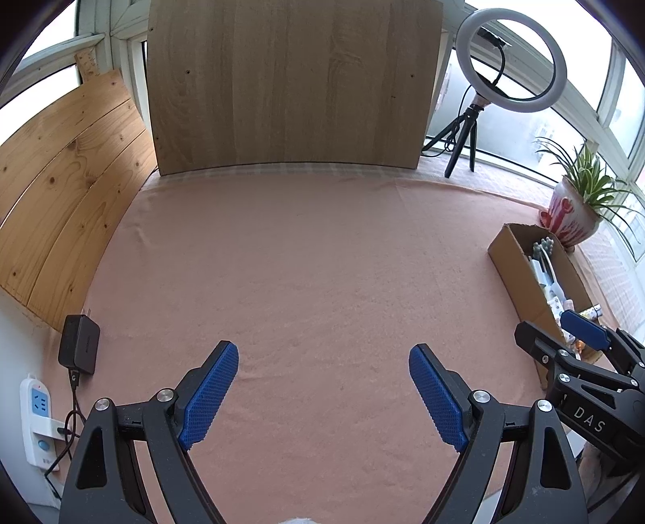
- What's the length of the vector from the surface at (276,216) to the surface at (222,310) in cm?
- about 16.0 cm
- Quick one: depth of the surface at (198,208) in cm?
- about 34.6 cm
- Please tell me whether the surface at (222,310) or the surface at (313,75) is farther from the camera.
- the surface at (313,75)
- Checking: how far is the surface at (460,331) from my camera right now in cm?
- about 26.3 cm
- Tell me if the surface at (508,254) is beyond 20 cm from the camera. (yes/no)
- yes
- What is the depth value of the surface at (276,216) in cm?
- about 34.7 cm
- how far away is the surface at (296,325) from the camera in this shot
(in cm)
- about 25.4 cm
